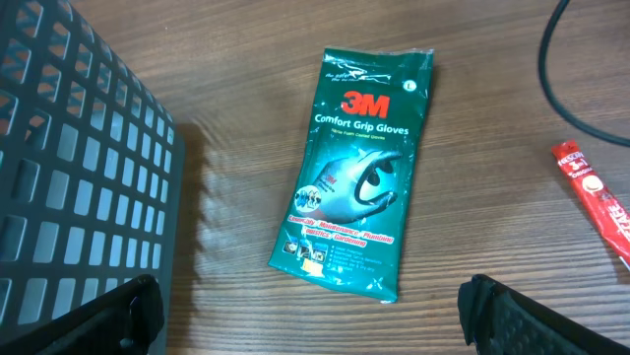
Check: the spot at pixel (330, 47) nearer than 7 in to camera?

Nope

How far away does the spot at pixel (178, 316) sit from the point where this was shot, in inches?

14.5 in

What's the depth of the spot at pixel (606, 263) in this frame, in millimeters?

309 mm

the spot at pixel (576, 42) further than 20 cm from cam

Yep

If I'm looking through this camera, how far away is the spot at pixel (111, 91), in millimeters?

286 mm

